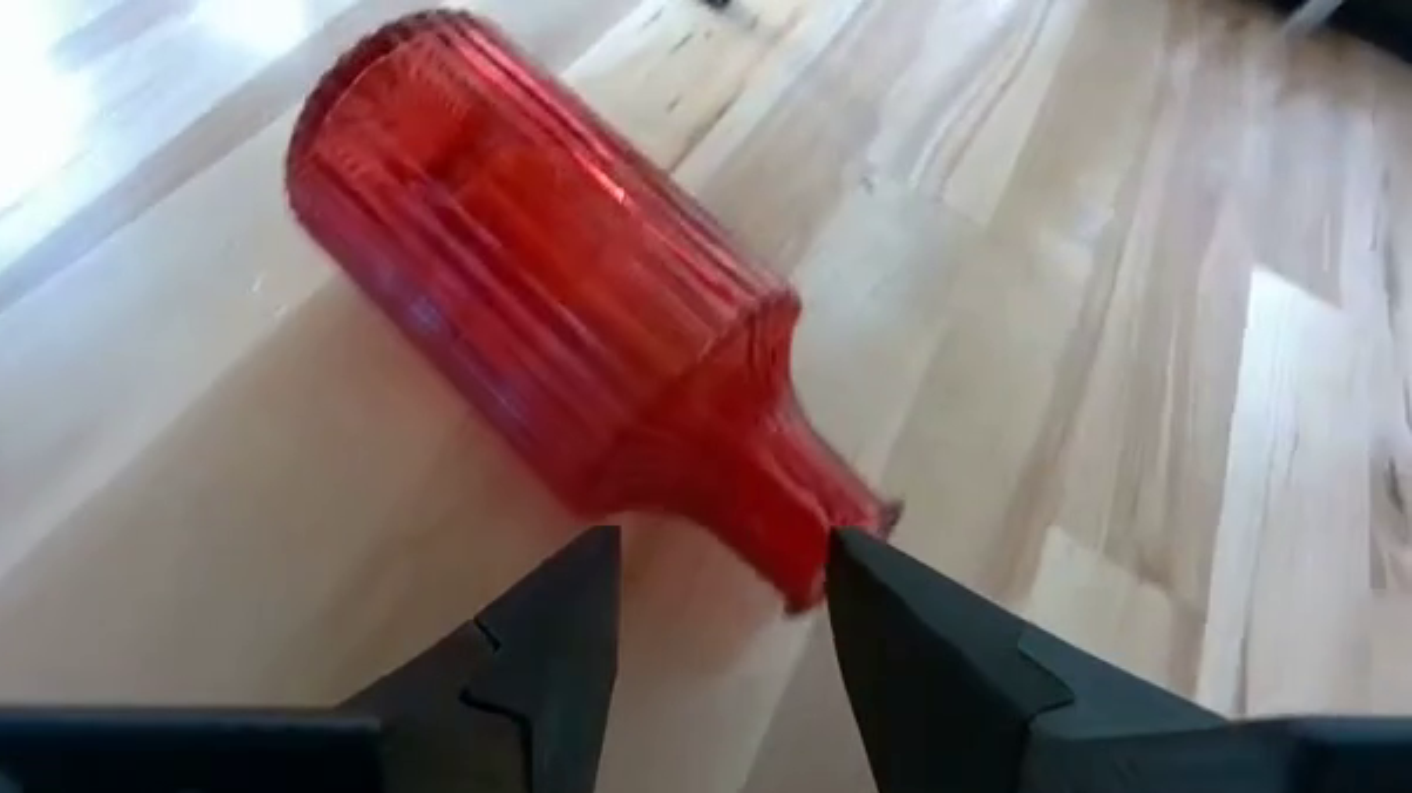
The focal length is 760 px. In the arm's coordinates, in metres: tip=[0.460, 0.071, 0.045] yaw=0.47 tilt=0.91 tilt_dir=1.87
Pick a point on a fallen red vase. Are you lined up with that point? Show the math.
Fallen red vase: pixel (573, 353)
Going straight down, the gripper lands at: (661, 654)
Error right in the image ≈ -0.025 m
Error up in the image ≈ 0.034 m
Image right, in the arm's axes = (cos(yaw), sin(yaw)) = (cos(0.47), sin(0.47)) = (0.892, 0.453)
Image up, in the arm's axes = (-sin(yaw), cos(yaw)) = (-0.453, 0.892)
Move = error right × image right + error up × image up = -0.025 × (0.892, 0.453) + 0.034 × (-0.453, 0.892) = (-0.038, 0.019) m
Target = tip + move = (0.460, 0.071) + (-0.038, 0.019) = (0.422, 0.090) m
Distance to move = √((-0.038)² + 0.019²) = 0.042 m
Lined up (within 0.02 m)? 0.042 ≥ 0.02, so no
